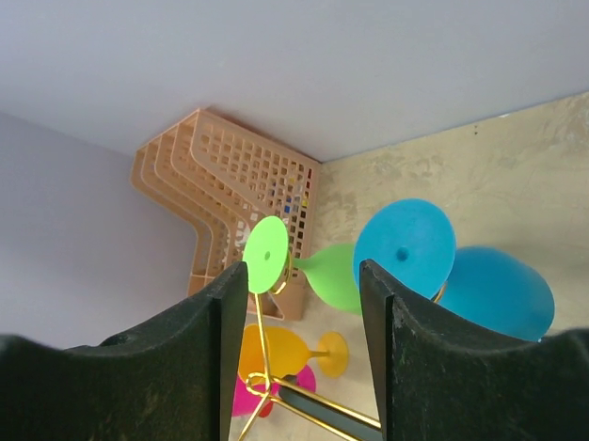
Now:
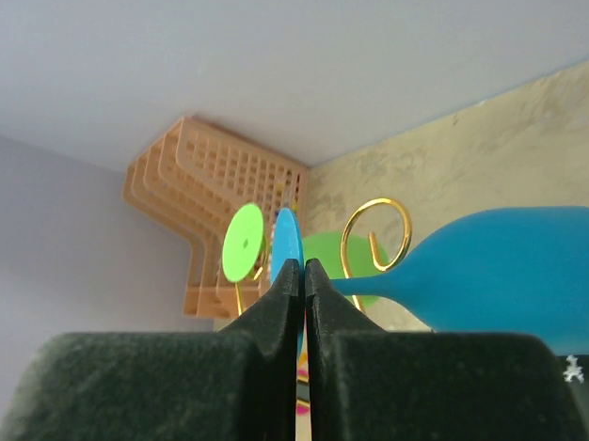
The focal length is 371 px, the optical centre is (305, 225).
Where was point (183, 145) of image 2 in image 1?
[197, 137]
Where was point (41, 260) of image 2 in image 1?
[48, 242]
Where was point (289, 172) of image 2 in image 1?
[301, 167]
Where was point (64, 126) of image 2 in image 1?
[75, 108]
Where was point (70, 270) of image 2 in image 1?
[76, 252]
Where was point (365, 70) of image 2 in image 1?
[390, 76]
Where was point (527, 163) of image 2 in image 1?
[546, 183]
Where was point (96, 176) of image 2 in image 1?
[104, 158]
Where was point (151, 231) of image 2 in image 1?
[157, 216]
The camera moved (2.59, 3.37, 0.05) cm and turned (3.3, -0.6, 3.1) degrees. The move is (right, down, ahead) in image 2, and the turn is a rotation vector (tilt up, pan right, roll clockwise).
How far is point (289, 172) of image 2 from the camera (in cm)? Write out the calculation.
Match in image 1: (301, 167)
Lens distortion: small
Without the rotation = (301, 167) rotated by (-3.3, 0.6, -3.1) degrees = (302, 189)
Disparity in y = 189 − 172 = 17 px
Pixels from centre = 189 − 225 = -36 px
Depth = (focal length × move down − pixels from centre × move ahead) ÷ disparity = (371 × 3.37 − (-36) × 0.05) ÷ 17 = (1250.27 − (-1.8)) ÷ 17 = 1252.07 ÷ 17 = 73.7 cm
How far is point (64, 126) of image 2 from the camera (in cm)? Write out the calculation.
Match in image 1: (75, 108)
Lens distortion: small
Without the rotation = (75, 108) rotated by (-3.3, 0.6, -3.1) degrees = (79, 144)
Disparity in y = 144 − 126 = 18 px
Pixels from centre = 144 − 225 = -81 px
Depth = (focal length × move down − pixels from centre × move ahead) ÷ disparity = (371 × 3.37 − (-81) × 0.05) ÷ 18 = (1250.27 − (-4.05)) ÷ 18 = 1254.32 ÷ 18 = 69.7 cm
